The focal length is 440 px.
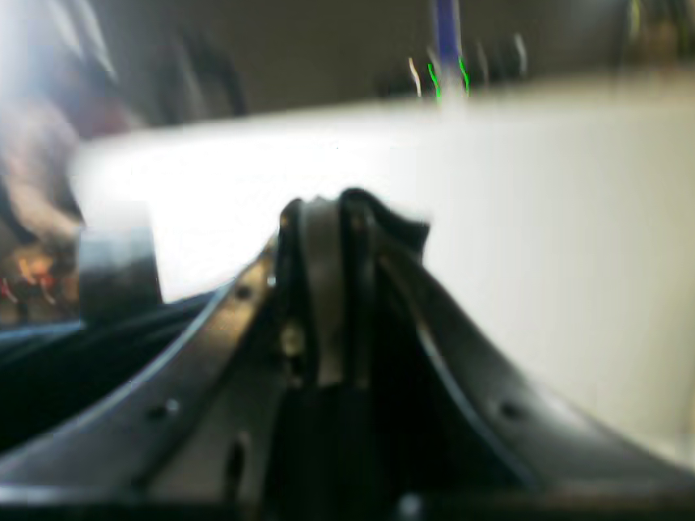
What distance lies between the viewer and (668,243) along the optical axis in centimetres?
40.2

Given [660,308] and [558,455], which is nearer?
[558,455]

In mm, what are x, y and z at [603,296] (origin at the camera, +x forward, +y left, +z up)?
(443, -254, -36)

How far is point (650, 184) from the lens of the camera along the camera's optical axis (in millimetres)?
374

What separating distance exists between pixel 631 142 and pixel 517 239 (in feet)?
0.389

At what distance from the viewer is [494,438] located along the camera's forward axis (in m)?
0.054

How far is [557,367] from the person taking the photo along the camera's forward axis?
1.639ft

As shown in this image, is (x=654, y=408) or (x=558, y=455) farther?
(x=654, y=408)

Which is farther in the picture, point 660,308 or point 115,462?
point 660,308

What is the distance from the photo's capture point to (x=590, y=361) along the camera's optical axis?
48.9 cm

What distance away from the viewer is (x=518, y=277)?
445 mm

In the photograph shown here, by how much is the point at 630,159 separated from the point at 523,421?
38.6cm

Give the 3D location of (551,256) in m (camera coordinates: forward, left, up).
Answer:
(0.426, -0.194, 0.004)

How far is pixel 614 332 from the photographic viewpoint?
465 mm

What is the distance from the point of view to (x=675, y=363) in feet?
1.550

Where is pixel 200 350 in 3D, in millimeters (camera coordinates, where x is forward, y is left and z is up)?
(70, 24, -14)

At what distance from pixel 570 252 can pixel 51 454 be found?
17.54 inches

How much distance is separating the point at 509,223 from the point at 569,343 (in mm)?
167

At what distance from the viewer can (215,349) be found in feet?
0.233

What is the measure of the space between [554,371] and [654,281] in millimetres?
143
